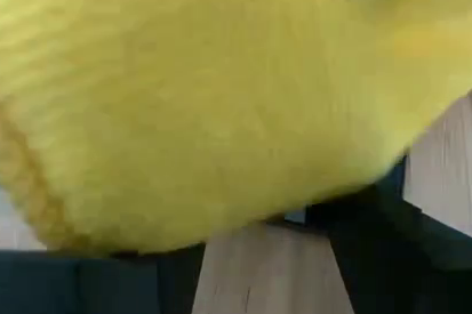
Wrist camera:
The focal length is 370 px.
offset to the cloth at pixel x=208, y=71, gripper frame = 1.4 centimeters to the left, then 4.1 centimeters up, then 2.9 centimeters back
